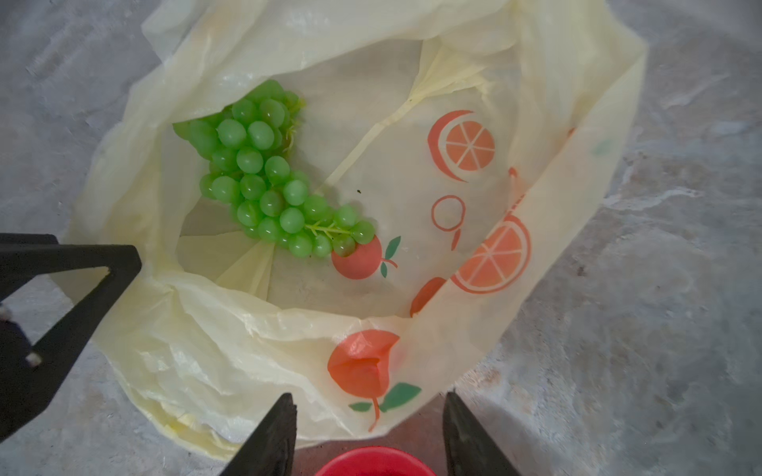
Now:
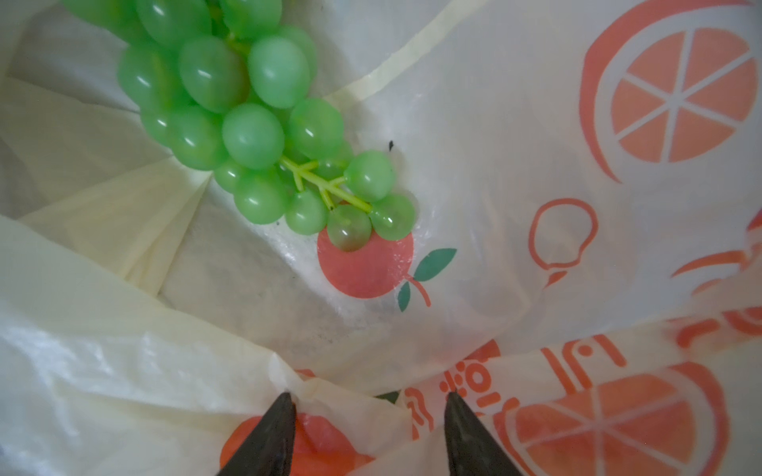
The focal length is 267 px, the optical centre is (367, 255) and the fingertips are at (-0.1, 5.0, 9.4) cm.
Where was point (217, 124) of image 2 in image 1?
[277, 221]
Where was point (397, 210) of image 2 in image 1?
[363, 228]
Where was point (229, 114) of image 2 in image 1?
[281, 215]
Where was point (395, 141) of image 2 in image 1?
[354, 198]
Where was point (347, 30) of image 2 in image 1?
[318, 158]
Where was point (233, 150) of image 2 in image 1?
[286, 228]
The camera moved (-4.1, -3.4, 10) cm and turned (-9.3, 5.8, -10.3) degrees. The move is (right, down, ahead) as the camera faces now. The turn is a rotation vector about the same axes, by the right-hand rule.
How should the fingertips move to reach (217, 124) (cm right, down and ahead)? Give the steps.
In image 1: (277, 221)
Lens distortion: small, but non-square pixels can throw off triangulation
Estimated depth ≈ 9.4 cm
Right of the camera ≈ -5.3 cm
Down from the camera ≈ -4.3 cm
Offset = (right, down, depth) - fingertips = (-5.3, -4.3, 9.4) - (-0.1, 5.0, 9.4) = (-5.2, -9.3, 0.0) cm
Would the fingertips close on that exact spot? no
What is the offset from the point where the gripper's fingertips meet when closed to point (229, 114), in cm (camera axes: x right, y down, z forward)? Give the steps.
In image 1: (281, 215)
Lens distortion: small, but non-square pixels can throw off triangulation
Estimated depth ≈ 9.0 cm
Right of the camera ≈ -4.6 cm
Down from the camera ≈ -4.5 cm
Offset = (right, down, depth) - fingertips = (-4.6, -4.5, 9.0) - (-0.1, 5.0, 9.4) = (-4.5, -9.5, -0.4) cm
Would the fingertips close on that exact spot? no
